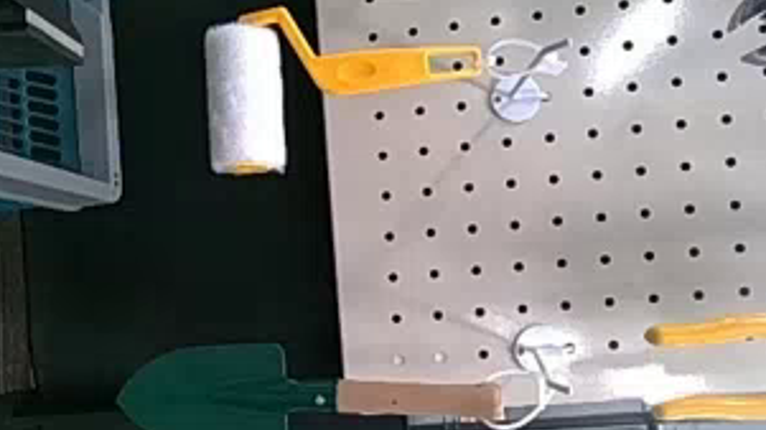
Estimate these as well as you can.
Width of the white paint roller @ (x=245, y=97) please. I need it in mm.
40 millimetres

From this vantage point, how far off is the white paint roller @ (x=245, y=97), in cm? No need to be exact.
30 centimetres

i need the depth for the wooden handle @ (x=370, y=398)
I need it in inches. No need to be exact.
12 inches

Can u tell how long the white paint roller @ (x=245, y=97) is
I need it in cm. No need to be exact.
8 centimetres

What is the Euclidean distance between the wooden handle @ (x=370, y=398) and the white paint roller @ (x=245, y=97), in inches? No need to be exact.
7 inches

